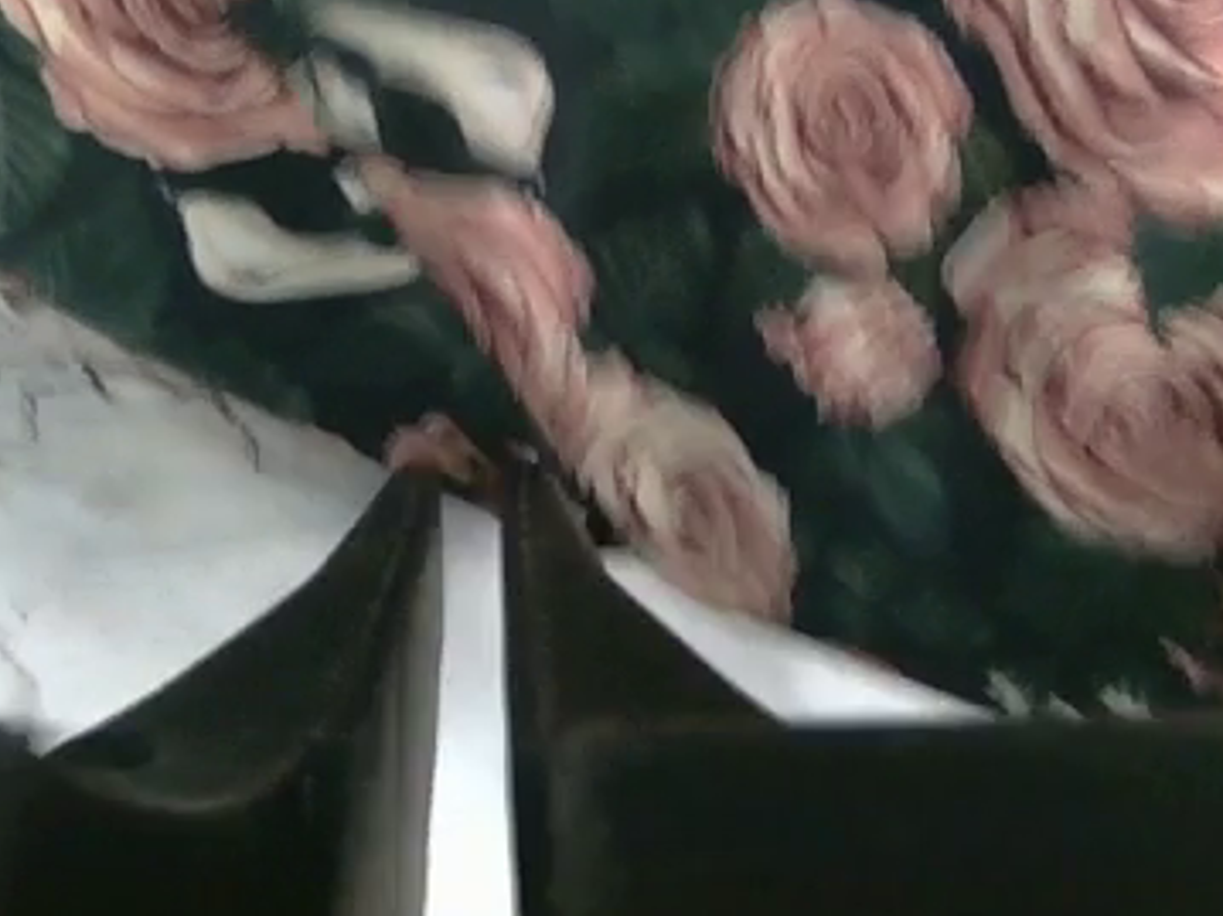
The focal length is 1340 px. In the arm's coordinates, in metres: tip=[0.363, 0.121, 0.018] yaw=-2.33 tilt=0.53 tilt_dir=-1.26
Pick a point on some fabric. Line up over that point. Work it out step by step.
Fabric: pixel (894, 28)
Going straight down, the gripper lands at: (469, 487)
Offset right in the picture ~ 0.040 m
Offset up in the picture ~ 0.051 m
Picture right, in the arm's axes = (cos(yaw), sin(yaw)) = (cos(-2.33), sin(-2.33)) = (-0.688, -0.725)
Picture up, in the arm's axes = (-sin(yaw), cos(yaw)) = (0.725, -0.688)
Move = offset right * picture right + offset up * picture up = 0.040 * (-0.688, -0.725) + 0.051 * (0.725, -0.688) = (0.009, -0.064) m
Goal = tip + move = (0.363, 0.121) + (0.009, -0.064) = (0.372, 0.057) m
Distance to move = sqrt(0.009**2 + (-0.064)**2) = 0.065 m
Already lined up (within 0.02 m)? 0.065 >= 0.02, so no
